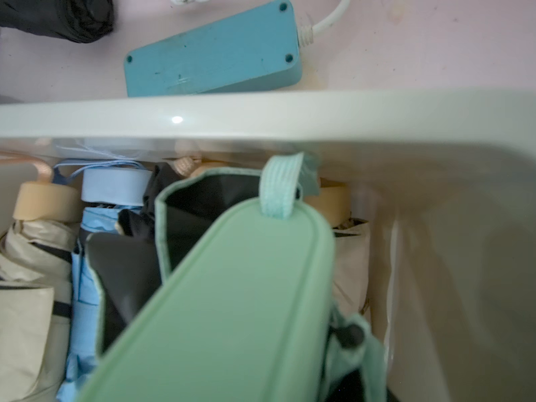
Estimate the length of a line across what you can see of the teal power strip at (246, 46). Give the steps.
True size ≈ 16.7 cm
Opposite edges: (127, 53), (312, 43)
Apparent size = √((312 − 127)² + (53 − 43)²) = 185 px
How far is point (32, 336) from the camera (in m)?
0.128
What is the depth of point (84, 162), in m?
0.153
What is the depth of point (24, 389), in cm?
12.6
